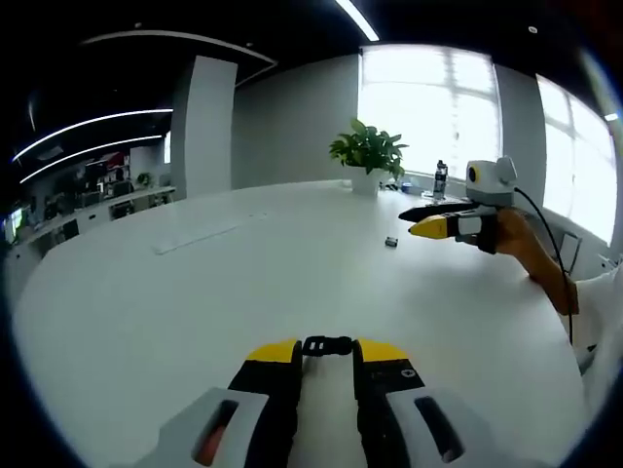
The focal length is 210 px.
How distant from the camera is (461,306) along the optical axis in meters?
0.177

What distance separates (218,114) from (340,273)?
306.7 centimetres

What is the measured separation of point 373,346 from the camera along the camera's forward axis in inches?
3.86

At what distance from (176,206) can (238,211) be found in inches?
12.73

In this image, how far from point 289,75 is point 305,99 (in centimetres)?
56.9

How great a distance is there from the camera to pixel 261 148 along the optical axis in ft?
9.264

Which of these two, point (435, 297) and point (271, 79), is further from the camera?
point (271, 79)

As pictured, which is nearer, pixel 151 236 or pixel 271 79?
pixel 151 236

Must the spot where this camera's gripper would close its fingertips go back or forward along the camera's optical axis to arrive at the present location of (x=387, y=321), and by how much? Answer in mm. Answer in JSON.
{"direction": "forward", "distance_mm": 41}

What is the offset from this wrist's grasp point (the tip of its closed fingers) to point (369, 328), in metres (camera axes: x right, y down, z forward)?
(0.042, 0.017, 0.034)

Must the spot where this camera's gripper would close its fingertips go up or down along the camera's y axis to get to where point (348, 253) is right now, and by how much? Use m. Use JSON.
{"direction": "up", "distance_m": 0.041}

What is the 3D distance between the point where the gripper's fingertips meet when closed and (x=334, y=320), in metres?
0.047

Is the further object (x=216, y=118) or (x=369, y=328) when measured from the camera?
(x=216, y=118)

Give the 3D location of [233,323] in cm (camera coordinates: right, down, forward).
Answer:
(-7.4, 6.4, 15.4)

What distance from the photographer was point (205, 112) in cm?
201.2

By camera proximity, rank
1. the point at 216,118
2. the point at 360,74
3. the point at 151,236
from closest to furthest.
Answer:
the point at 151,236 < the point at 360,74 < the point at 216,118

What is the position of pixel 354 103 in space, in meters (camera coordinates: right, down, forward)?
(0.405, -1.720, 2.040)

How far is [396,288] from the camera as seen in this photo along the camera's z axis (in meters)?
0.214

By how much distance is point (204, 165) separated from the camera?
2.330 metres

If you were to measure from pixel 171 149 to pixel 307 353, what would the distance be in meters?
3.315

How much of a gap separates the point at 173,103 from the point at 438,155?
3647 millimetres

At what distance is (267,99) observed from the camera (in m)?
2.492

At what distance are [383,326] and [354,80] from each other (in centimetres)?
277.7

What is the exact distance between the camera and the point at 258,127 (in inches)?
107.37

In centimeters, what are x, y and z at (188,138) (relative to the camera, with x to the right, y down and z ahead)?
(-170.1, -137.4, 197.1)

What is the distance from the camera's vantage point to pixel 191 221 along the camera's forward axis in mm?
422

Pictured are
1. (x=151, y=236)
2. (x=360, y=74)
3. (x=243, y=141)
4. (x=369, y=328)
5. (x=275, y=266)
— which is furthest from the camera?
(x=243, y=141)
